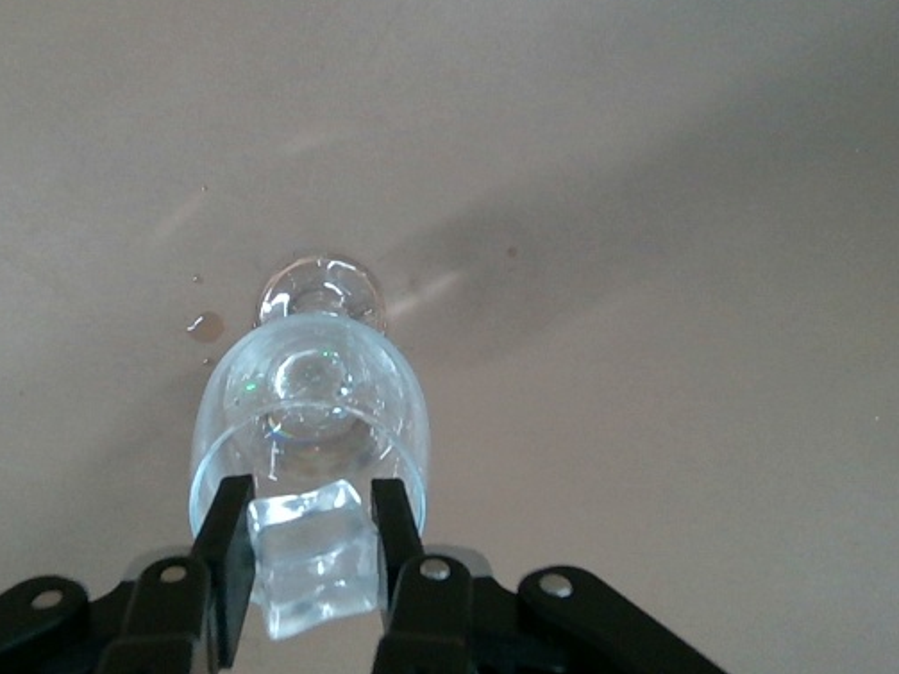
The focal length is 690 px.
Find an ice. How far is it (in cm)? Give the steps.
Location: (313, 537)
Endpoints: (298, 495), (328, 618)
Apparent size = sqrt((328 - 298)**2 + (618 - 495)**2) = 127 px
Physical size ~ 2.6 cm
Depth = focal length * physical size / apparent size = 690 * 2.6 / 127 = 14.1 cm
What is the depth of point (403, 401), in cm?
20.1
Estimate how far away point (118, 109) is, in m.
0.36
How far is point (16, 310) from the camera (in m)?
0.38
